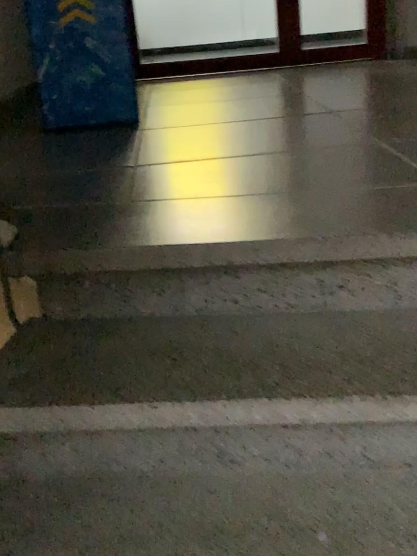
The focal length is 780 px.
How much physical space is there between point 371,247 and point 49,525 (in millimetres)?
734

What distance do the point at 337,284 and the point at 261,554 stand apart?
1.85 ft

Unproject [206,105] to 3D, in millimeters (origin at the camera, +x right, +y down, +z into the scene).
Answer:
(-7, -750, 3355)

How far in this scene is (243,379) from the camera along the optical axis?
1314mm

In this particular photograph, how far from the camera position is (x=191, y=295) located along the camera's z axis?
1579mm

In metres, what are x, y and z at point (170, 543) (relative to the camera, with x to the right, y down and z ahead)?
(-0.06, 0.40, 1.18)

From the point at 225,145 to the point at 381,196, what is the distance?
2.76ft

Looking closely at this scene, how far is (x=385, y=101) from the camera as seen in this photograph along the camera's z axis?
2.98 m

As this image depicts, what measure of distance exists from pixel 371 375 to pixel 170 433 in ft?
1.17

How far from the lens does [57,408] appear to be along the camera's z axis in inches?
50.8

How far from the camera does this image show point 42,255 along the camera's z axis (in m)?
1.57

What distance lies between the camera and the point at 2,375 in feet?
4.59

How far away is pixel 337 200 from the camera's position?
1.68 metres

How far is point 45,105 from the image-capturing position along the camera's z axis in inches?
114

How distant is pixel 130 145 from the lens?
255cm

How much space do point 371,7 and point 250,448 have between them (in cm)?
391

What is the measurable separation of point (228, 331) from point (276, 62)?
3565 millimetres

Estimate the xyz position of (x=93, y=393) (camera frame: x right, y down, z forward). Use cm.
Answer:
(-19, 20, 133)
